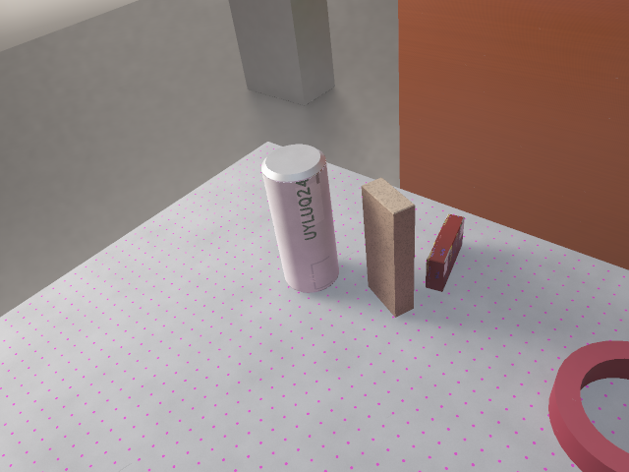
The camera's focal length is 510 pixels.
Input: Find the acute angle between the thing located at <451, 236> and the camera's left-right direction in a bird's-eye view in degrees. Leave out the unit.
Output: 63
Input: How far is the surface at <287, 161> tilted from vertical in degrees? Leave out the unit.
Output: 90
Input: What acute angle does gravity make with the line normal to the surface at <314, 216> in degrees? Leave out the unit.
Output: 90
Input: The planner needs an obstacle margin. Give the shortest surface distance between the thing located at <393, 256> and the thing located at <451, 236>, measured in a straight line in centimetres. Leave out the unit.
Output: 2.4
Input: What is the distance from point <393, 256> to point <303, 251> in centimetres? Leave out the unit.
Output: 8.3
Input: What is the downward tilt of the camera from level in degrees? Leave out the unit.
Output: 40
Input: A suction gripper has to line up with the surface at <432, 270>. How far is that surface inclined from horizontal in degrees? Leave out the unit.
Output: 90
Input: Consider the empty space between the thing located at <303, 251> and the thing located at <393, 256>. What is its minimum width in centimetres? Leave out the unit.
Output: 3.0
